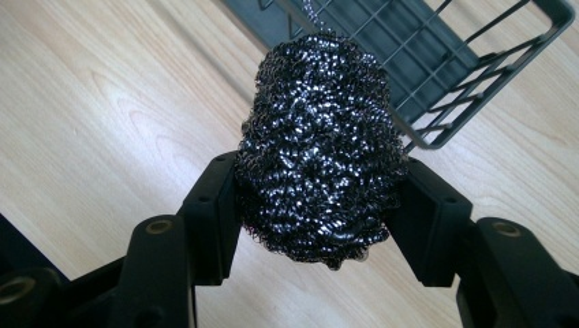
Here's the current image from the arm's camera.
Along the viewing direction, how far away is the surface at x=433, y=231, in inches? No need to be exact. 3 in
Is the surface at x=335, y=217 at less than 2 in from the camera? no
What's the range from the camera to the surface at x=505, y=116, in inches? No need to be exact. 9 in
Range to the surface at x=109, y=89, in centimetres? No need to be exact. 24 cm
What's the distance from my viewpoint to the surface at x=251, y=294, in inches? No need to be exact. 10 in
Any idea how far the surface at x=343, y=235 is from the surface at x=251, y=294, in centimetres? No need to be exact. 20 cm
